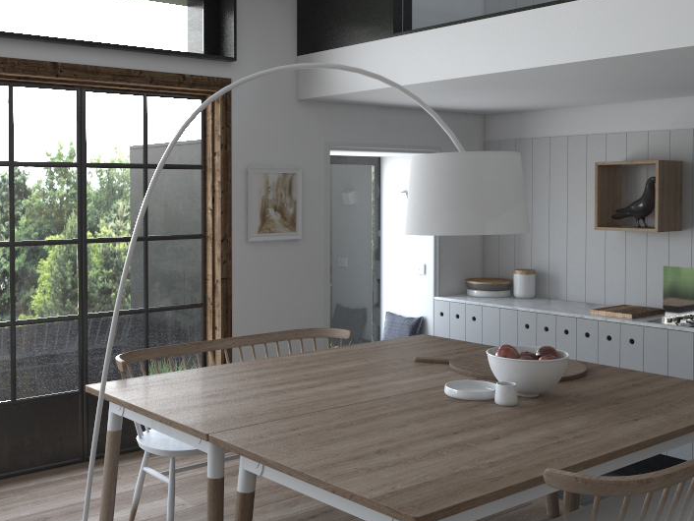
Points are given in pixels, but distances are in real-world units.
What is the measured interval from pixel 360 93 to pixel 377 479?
3.32 m

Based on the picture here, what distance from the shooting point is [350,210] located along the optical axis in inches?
269

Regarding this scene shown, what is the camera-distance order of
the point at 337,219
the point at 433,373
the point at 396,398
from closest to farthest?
the point at 396,398
the point at 433,373
the point at 337,219

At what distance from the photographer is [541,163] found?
258 inches

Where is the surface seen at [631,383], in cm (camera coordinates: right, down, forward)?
(117, 51, 371)

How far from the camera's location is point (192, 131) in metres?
5.30

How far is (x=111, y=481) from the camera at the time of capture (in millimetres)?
3561

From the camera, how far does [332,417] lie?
3.11m

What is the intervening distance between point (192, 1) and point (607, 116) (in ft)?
9.73

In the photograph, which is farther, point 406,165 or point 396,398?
point 406,165

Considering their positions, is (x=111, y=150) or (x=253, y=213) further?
(x=253, y=213)

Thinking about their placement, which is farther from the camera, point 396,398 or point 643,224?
point 643,224

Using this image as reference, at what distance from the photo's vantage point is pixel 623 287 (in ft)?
20.1

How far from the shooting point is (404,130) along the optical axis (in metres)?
6.34

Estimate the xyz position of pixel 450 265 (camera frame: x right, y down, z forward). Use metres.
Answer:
(0.79, 0.04, 6.76)

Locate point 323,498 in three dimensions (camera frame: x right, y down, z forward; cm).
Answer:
(-7, 69, 255)

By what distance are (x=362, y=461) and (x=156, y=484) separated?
2.33 meters

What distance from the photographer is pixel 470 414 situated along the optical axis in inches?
125

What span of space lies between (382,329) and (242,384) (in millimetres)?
3563

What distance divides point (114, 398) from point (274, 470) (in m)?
0.94

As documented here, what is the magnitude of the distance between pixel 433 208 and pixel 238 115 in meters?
2.59

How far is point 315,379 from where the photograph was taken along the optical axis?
12.2 feet

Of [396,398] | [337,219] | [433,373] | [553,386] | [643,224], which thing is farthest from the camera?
[337,219]
